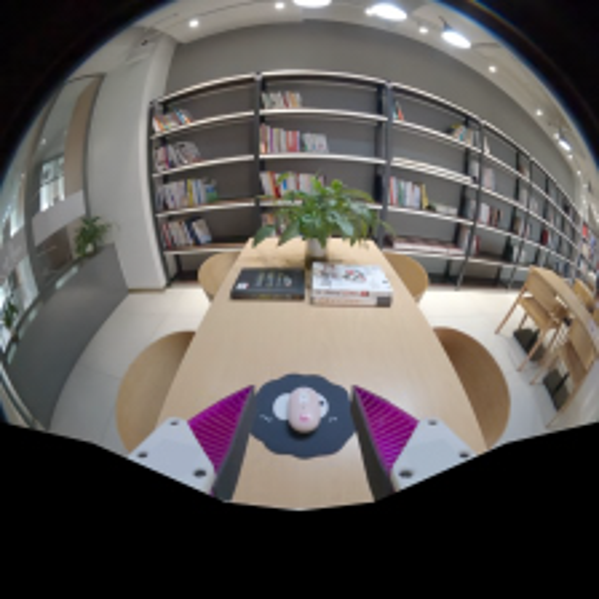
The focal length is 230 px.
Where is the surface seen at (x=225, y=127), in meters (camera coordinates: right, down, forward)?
(-0.722, -1.672, 1.729)

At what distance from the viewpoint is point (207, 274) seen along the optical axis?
1.056 m

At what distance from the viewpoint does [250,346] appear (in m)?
0.590

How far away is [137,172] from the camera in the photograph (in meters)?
1.568

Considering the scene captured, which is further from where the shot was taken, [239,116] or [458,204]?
[458,204]

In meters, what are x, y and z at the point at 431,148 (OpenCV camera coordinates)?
(1.356, -1.547, 1.729)

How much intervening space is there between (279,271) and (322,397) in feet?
1.766

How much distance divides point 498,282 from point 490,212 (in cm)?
122.6

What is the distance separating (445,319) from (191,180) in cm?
278.8

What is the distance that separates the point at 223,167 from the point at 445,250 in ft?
8.024

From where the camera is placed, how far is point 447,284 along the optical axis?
238.7 centimetres

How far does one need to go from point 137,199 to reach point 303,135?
1.691 m

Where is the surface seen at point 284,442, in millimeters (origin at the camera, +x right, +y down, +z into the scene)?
(-28, 265, 373)

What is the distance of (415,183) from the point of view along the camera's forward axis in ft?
6.381

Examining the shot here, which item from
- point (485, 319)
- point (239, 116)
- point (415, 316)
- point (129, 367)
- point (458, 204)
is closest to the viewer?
point (129, 367)

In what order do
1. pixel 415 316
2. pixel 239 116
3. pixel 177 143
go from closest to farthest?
pixel 415 316, pixel 239 116, pixel 177 143

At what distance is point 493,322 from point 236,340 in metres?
2.526

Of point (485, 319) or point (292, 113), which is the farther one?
point (485, 319)

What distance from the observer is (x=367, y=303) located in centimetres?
74.4

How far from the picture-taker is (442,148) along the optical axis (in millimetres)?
1707

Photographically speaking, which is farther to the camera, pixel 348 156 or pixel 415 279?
pixel 348 156

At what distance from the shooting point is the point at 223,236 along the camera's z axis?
238.4cm

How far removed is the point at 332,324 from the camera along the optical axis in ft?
2.194
